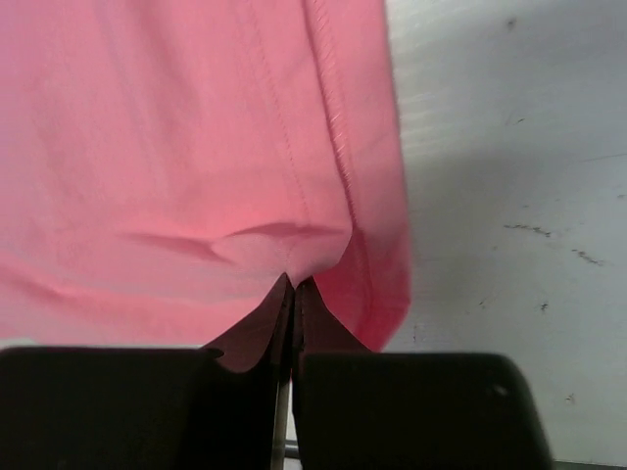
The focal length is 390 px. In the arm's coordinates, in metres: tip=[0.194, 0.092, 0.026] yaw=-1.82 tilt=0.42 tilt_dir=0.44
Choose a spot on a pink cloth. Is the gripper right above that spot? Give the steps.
Pink cloth: pixel (199, 149)
Spot straight below the gripper: (306, 265)
Offset right in the image ≈ -0.045 m
Offset up in the image ≈ 0.044 m
Image right, in the arm's axes = (cos(yaw), sin(yaw)) = (cos(-1.82), sin(-1.82)) = (-0.247, -0.969)
Image up, in the arm's axes = (-sin(yaw), cos(yaw)) = (0.969, -0.247)
Move = offset right · image right + offset up · image up = -0.045 · (-0.247, -0.969) + 0.044 · (0.969, -0.247) = (0.054, 0.033) m
Target = tip + move = (0.194, 0.092) + (0.054, 0.033) = (0.248, 0.125) m
Distance to move = √(0.054² + 0.033²) = 0.063 m
Lined up (within 0.02 m)? 0.063 ≥ 0.02, so no
